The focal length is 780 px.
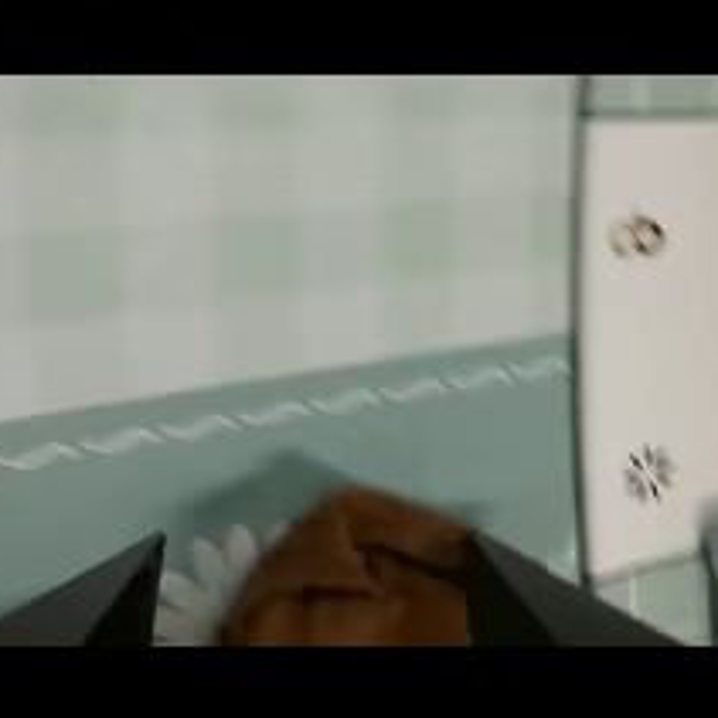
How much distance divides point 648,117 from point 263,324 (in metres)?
0.248

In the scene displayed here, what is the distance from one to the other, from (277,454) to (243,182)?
0.439 feet

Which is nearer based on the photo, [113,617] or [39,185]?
[113,617]

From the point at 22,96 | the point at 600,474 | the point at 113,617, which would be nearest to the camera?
the point at 113,617

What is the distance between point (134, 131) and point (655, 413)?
0.331 m

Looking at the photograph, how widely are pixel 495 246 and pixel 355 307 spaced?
0.086 meters

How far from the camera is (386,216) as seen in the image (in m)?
0.402

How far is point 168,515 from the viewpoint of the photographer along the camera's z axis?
37.0cm

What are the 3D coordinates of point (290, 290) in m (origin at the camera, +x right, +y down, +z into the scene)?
(-0.034, -0.033, 0.384)

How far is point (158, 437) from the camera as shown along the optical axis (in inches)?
14.42

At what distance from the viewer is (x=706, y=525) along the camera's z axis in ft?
1.634

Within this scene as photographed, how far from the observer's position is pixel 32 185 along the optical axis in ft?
1.106

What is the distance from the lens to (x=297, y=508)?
0.395m

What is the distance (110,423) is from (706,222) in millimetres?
355

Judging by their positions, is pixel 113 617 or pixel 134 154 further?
pixel 134 154

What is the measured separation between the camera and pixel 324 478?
39.9 cm

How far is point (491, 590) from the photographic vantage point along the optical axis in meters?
0.174

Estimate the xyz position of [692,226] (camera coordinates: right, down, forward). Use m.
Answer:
(0.192, -0.076, 0.472)

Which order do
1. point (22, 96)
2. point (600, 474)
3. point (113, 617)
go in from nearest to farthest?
point (113, 617)
point (22, 96)
point (600, 474)

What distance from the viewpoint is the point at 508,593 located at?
163 mm

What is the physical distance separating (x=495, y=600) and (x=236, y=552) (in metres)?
0.235

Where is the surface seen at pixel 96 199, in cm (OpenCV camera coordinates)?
(-11.7, -7.2, 34.8)
